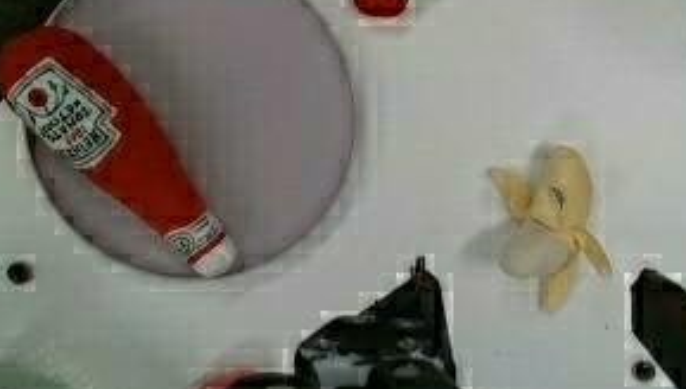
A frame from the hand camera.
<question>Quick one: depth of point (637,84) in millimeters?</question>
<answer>~559 mm.</answer>
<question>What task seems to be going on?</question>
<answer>Picking and placing plush toys</answer>
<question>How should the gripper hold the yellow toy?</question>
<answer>Gently pinch its soft body</answer>
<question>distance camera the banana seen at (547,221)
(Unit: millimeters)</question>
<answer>~554 mm.</answer>
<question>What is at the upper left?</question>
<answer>It is a red plush ketchup bottle lying across a round plate.</answer>
